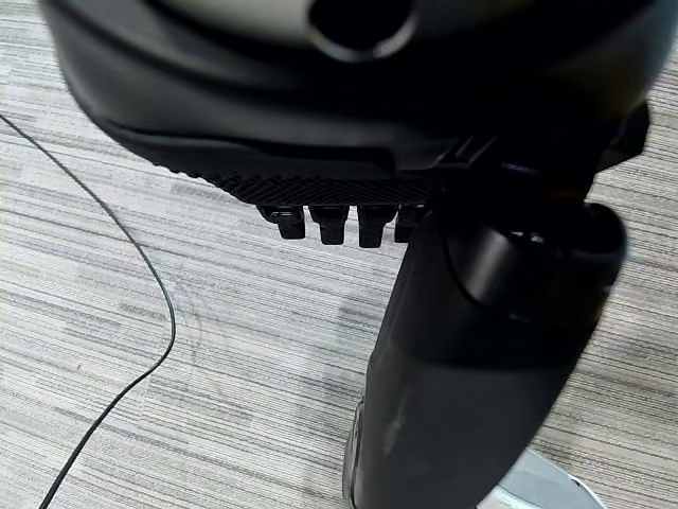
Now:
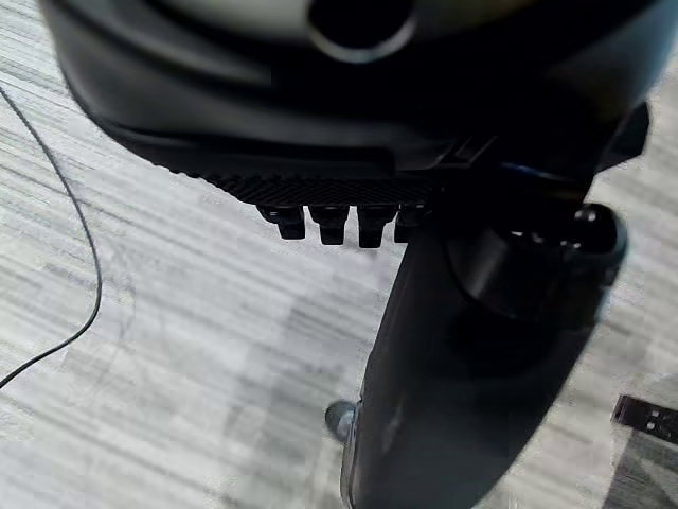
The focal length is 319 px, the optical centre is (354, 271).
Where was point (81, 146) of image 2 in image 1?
[131, 196]
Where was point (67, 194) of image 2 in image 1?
[128, 240]
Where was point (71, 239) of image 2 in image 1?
[137, 278]
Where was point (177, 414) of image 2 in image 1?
[253, 419]
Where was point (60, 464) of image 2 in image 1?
[160, 479]
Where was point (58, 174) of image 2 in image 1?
[118, 224]
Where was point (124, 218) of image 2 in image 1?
[178, 252]
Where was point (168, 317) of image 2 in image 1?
[231, 333]
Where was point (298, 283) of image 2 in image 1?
[340, 284]
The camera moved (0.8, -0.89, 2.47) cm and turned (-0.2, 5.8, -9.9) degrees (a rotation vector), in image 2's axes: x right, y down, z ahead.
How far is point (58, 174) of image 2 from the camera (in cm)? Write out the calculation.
Match in image 1: (118, 224)
Lens distortion: small
Without the rotation = (118, 224) rotated by (0.2, -5.8, 9.9) degrees = (77, 173)
Disparity in x = 77 - 58 = 19 px
Pixels from centre = 77 - 354 = -277 px
Depth = (focal length · move right - pixels from centre · move ahead) / disparity = (319 · 0.8 - (-277) · 2.47) / 19 = (255.2 - (-684.19)) / 19 = 939.39 / 19 = 49.4 cm
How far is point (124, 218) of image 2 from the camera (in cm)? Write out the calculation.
Match in image 1: (178, 252)
Lens distortion: small
Without the rotation = (178, 252) rotated by (0.2, -5.8, 9.9) degrees = (140, 215)
Disparity in x = 140 - 124 = 16 px
Pixels from centre = 140 - 354 = -214 px
Depth = (focal length · move right - pixels from centre · move ahead) / disparity = (319 · 0.8 - (-214) · 2.47) / 16 = (255.2 - (-528.58)) / 16 = 783.78 / 16 = 49.0 cm
